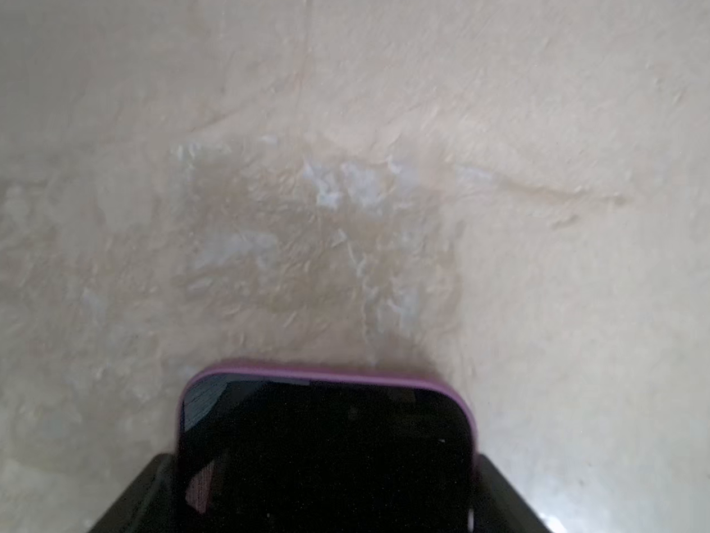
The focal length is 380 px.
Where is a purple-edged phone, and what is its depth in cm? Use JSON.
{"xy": [323, 478], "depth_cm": 9.0}
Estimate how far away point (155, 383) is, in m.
0.10
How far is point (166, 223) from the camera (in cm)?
9.7
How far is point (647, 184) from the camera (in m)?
0.09
